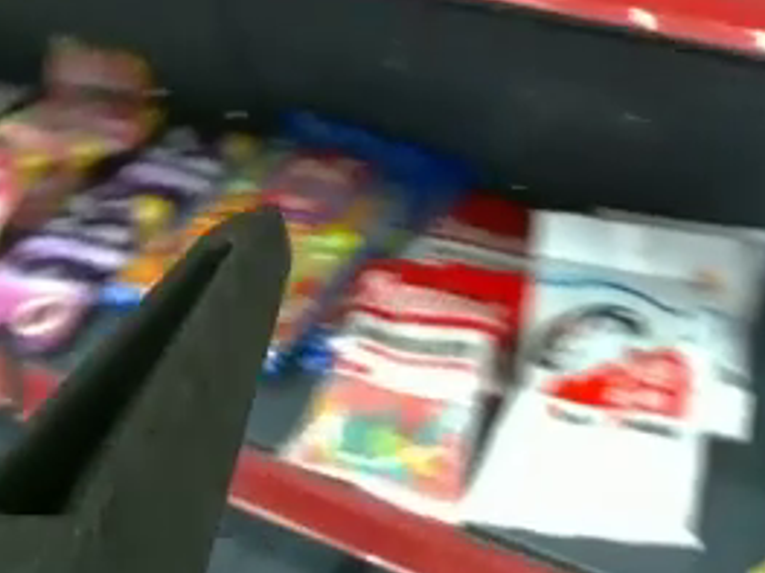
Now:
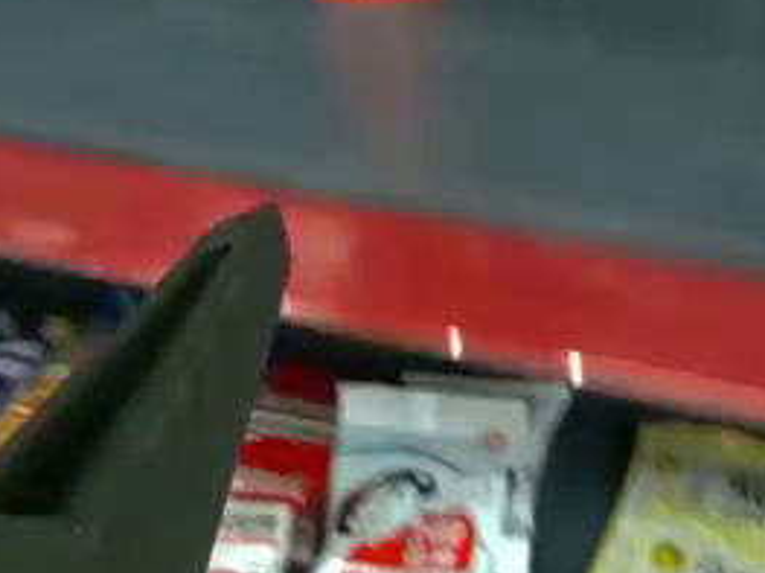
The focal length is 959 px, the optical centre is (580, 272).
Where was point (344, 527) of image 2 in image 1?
[544, 361]
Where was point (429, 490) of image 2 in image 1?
[636, 327]
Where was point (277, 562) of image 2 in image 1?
[473, 391]
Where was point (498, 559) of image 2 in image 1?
[712, 406]
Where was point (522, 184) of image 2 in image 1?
out of view
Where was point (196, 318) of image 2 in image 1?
on the gripper
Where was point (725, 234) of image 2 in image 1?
out of view
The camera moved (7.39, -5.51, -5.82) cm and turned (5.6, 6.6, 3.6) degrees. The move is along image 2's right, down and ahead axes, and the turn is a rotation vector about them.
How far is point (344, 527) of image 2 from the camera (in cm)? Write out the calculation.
Match in image 1: (544, 361)
Lens distortion: small
Without the rotation = (544, 361) rotated by (-5.6, -6.6, -3.6) degrees = (440, 464)
Shift in x = 440 - 344 = 96 px
Pixels from centre = 440 - 580 = -140 px
Depth = (focal length * move right - pixels from centre * move ahead) / shift = (959 * 7.39 - (-140) * (-5.82)) / 96 = (7087.01 - 814.8) / 96 = 6272.21 / 96 = 65.3 cm
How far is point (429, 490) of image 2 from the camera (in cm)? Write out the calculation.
Match in image 1: (636, 327)
Lens distortion: small
Without the rotation = (636, 327) rotated by (-5.6, -6.6, -3.6) degrees = (532, 422)
Shift in x = 532 - 429 = 103 px
Pixels from centre = 532 - 580 = -48 px
Depth = (focal length * move right - pixels from centre * move ahead) / shift = (959 * 7.39 - (-48) * (-5.82)) / 103 = (7087.01 - 279.36) / 103 = 6807.65 / 103 = 66.1 cm
